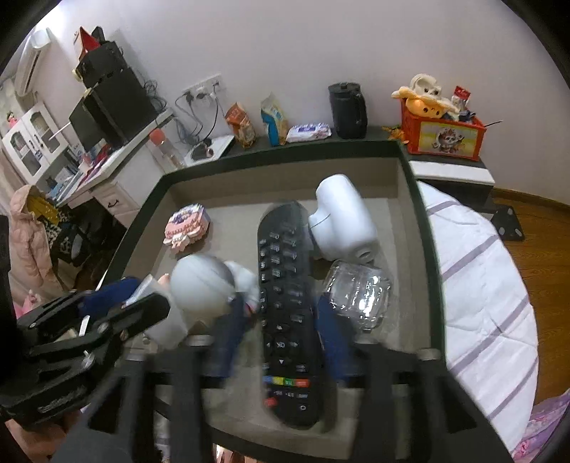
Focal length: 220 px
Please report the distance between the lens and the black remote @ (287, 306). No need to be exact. Approx. 12 cm
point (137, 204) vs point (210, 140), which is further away Point (210, 140)
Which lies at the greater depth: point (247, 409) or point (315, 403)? Point (247, 409)
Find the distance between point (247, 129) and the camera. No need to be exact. Approx. 94 cm
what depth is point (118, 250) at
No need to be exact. Approx. 19 cm
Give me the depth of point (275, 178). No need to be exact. Approx. 23 cm
